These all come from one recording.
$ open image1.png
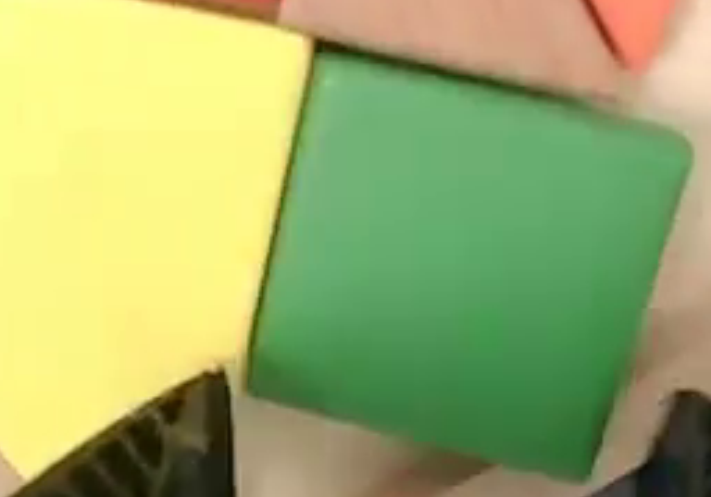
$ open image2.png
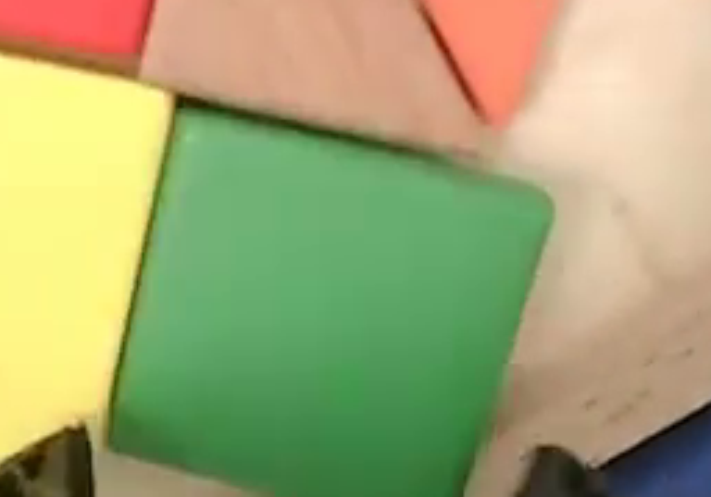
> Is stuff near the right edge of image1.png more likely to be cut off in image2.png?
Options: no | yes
no
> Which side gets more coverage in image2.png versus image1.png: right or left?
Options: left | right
right
